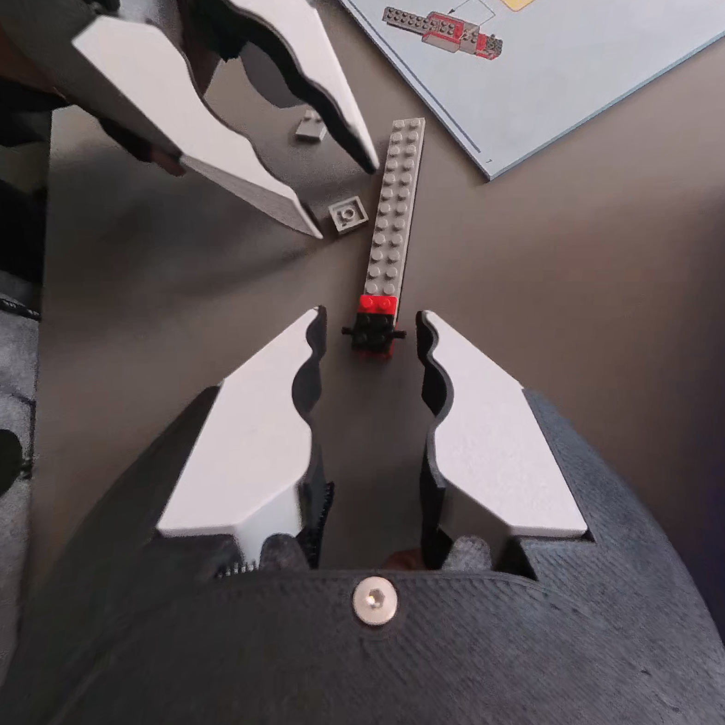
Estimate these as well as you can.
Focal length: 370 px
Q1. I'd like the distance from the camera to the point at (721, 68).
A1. Approx. 14.6 cm

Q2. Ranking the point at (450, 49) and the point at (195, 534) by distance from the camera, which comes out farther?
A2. The point at (450, 49)

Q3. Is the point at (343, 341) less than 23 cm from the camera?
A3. Yep

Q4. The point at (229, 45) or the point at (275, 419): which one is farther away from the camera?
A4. The point at (229, 45)

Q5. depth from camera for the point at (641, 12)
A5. Approx. 16.1 cm

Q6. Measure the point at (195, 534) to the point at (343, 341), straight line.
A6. Approx. 11.4 cm

